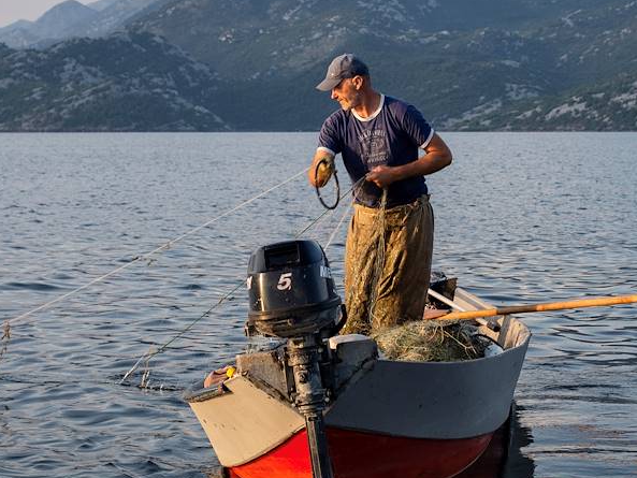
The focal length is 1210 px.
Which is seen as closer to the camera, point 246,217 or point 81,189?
point 246,217

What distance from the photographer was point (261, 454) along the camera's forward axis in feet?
37.2

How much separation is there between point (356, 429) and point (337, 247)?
1093 inches

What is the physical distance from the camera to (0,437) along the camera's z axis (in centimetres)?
1486

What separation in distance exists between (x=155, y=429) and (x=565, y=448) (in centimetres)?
507

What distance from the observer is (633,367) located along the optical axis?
18.3m

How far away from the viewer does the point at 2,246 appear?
38.8 meters

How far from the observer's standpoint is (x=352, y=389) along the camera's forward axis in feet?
33.4

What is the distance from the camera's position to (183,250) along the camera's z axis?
37.2 metres

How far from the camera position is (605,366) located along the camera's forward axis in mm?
18461

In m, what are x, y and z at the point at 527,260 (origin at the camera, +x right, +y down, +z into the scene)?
(5.90, 0.61, 33.71)

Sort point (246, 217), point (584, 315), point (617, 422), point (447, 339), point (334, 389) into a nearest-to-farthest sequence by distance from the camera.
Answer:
point (334, 389), point (447, 339), point (617, 422), point (584, 315), point (246, 217)

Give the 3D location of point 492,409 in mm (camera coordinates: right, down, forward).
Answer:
(1838, 1806, 12670)

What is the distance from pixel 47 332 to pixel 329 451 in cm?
1295

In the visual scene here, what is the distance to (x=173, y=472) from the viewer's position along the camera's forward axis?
13386mm

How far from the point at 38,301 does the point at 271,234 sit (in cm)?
1795

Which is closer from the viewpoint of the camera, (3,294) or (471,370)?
(471,370)

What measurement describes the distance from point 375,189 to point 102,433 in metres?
5.05

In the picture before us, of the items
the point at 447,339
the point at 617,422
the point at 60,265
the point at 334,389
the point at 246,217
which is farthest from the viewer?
the point at 246,217

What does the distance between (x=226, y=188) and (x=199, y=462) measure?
67337mm

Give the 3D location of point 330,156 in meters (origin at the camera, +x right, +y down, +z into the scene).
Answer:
(0.12, -0.82, 11.97)

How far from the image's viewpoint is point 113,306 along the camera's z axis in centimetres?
2570
